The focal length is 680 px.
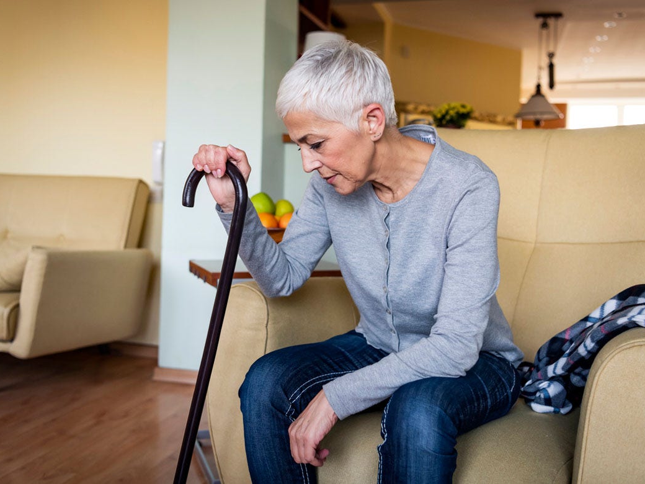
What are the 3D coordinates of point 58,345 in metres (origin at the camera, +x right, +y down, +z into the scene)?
(-1.06, 0.42, 2.76)

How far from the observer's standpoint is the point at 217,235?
287 cm

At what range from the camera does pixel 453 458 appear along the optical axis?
1.06m

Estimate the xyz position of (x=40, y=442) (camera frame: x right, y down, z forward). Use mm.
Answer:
(-893, 636, 2176)

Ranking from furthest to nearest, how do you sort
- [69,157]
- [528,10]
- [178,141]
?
[528,10] > [69,157] > [178,141]

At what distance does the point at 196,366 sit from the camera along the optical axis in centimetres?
295

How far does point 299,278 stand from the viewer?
4.70 feet

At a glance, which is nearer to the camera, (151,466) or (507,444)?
(507,444)

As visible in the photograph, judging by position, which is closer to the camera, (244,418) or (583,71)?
(244,418)

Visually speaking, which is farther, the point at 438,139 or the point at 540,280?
the point at 540,280

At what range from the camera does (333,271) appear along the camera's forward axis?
70.2 inches

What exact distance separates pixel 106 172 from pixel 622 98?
9783mm

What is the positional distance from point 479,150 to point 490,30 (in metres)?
5.97

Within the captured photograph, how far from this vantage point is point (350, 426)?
1.24m

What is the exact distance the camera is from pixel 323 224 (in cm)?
147

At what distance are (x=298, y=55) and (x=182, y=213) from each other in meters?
0.97

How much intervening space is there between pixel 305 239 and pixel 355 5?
4932 millimetres

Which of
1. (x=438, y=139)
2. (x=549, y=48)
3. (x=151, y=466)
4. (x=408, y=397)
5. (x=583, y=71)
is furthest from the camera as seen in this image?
(x=583, y=71)

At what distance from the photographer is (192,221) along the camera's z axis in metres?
2.91

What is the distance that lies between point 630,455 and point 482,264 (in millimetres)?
372

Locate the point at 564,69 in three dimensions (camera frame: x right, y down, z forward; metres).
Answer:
(3.40, -2.42, 9.51)

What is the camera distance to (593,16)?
661 cm

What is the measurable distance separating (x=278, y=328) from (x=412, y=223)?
0.37 m
